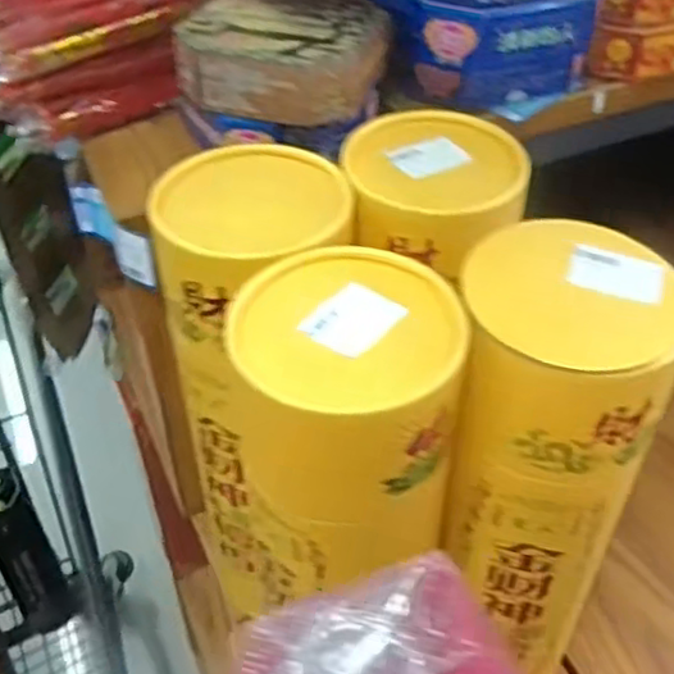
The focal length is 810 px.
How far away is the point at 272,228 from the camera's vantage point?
15.86 inches

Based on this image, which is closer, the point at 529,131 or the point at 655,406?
the point at 655,406

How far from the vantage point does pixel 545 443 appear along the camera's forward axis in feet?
1.145

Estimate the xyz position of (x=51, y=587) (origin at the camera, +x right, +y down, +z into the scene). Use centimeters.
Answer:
(-38.1, 33.5, 112.6)

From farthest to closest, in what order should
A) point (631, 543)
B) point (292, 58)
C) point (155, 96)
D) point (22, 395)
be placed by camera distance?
point (22, 395) → point (631, 543) → point (155, 96) → point (292, 58)

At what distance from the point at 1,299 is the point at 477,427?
774 mm

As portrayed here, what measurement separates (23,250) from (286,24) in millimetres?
438

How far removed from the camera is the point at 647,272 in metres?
0.350

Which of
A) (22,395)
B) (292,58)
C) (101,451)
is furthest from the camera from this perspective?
(101,451)

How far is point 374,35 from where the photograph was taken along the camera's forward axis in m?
0.460

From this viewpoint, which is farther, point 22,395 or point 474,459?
point 22,395

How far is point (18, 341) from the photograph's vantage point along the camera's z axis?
1.011 meters

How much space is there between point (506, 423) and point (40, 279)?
2.067 feet

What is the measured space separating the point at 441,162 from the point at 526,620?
25.7cm

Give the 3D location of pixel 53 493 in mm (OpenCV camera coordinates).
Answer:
(-376, 207, 1107)

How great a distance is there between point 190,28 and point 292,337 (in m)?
0.223

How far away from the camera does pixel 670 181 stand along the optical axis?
0.917 meters

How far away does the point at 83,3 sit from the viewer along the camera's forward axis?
0.490 metres

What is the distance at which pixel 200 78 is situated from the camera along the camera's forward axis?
1.488ft

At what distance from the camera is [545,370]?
324mm

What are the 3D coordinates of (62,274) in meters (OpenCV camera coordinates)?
(-0.291, -0.067, 0.871)

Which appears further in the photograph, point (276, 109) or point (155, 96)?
point (155, 96)

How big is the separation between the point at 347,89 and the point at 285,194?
8.6 centimetres
